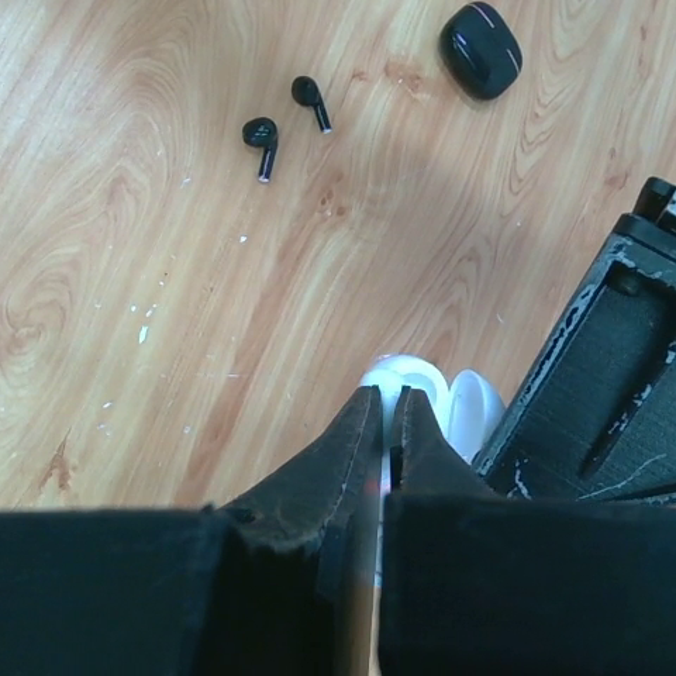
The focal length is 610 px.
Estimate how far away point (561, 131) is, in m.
0.419
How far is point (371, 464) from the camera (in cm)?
9.6
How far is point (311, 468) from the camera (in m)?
0.095
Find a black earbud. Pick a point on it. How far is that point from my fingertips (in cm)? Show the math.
Where the fingertips would meet: pixel (380, 407), depth ≈ 14.9 cm
Black earbud: pixel (304, 92), depth ≈ 32.4 cm
Forward = object depth - fingertip depth = 32.4 - 14.9 = 17.5 cm
Right of the fingertips ≈ -4.8 cm
Down from the fingertips ≈ -14.8 cm
Total distance = sqrt(forward^2 + right^2 + down^2) = sqrt(17.5^2 + (-4.8)^2 + (-14.8)^2) = 23.4 cm
